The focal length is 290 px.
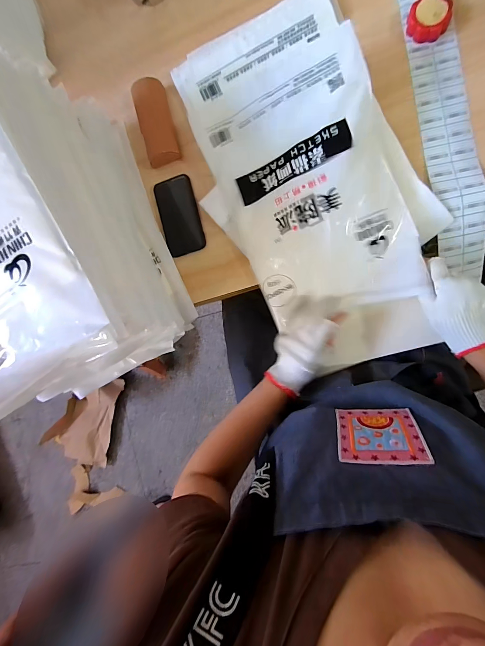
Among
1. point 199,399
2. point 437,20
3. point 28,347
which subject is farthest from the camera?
point 199,399

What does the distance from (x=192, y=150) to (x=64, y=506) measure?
6.358ft

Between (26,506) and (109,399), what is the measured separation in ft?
2.634

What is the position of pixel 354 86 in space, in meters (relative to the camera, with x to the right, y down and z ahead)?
(0.170, -0.358, 0.384)

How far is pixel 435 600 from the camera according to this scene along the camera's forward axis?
0.564 feet

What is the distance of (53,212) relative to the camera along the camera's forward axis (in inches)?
13.81

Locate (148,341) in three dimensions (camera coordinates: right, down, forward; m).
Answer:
(-0.154, 0.025, 0.520)

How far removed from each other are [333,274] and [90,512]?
1861 mm

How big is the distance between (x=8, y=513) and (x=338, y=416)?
2181 mm

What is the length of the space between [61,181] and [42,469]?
1.814 meters

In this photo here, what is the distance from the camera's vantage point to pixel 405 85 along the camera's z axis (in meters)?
0.426

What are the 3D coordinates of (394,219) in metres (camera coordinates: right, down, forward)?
(0.240, -0.165, 0.409)

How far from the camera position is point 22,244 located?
0.348 metres

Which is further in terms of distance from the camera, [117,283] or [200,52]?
[200,52]

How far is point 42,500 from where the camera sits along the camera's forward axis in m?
1.759

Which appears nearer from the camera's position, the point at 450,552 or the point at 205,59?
the point at 450,552

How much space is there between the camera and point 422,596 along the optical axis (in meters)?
0.176

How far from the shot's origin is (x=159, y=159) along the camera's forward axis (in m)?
0.542

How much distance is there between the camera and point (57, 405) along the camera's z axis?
1.705 m

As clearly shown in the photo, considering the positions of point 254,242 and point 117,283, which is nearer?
point 117,283

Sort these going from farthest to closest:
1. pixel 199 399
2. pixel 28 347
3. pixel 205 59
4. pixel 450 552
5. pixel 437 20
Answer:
pixel 199 399, pixel 205 59, pixel 437 20, pixel 28 347, pixel 450 552

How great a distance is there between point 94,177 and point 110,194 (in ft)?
0.103

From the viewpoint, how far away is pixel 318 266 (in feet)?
1.499
